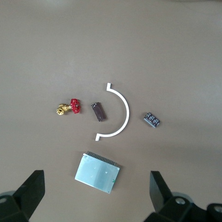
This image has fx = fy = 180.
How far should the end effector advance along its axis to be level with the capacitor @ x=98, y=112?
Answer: 17.2 in
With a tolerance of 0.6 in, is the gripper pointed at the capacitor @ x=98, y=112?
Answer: no
